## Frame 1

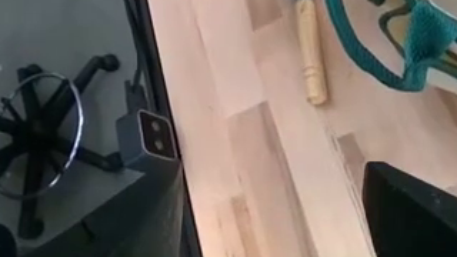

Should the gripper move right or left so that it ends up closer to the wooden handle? right
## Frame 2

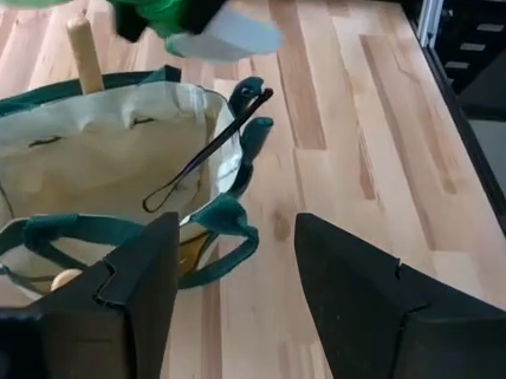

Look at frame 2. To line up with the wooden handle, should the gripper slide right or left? left
